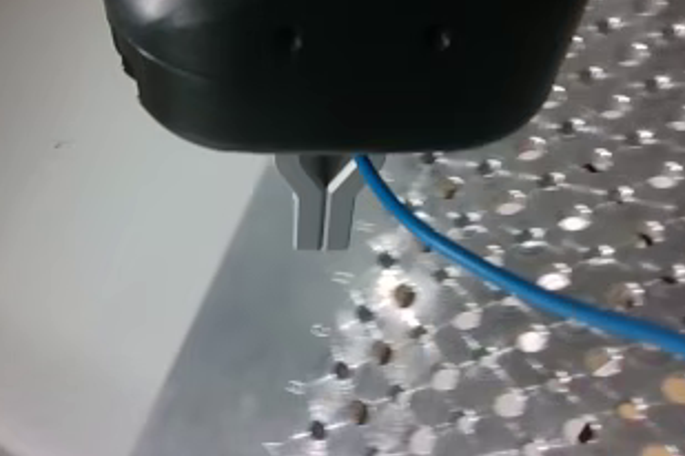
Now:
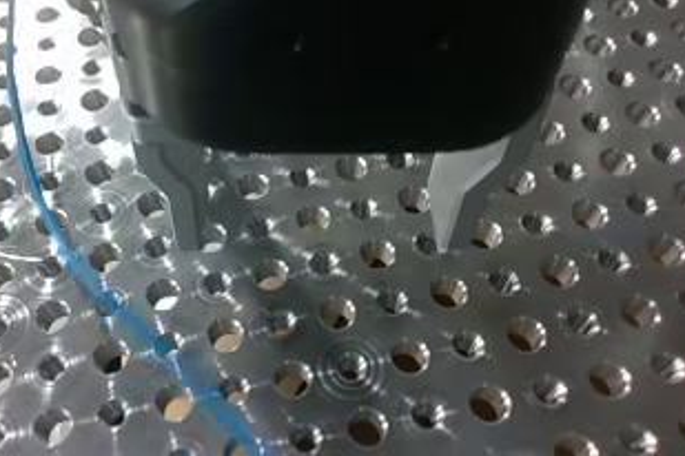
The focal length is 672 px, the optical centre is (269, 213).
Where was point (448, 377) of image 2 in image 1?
out of view
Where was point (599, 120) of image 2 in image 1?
out of view
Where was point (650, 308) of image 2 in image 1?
out of view
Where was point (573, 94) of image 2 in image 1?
out of view
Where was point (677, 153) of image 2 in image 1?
out of view
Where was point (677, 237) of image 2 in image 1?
out of view
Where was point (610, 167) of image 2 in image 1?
out of view
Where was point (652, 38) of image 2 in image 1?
out of view
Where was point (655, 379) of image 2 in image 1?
out of view
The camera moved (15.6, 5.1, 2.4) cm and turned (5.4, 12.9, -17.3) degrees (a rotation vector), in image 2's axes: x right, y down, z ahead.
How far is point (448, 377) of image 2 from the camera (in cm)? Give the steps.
Match in image 1: out of view, so can't triangulate
Depth by eye ≈ 15.3 cm
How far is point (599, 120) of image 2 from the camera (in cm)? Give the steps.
Match in image 1: out of view, so can't triangulate
Depth by eye ≈ 19.0 cm
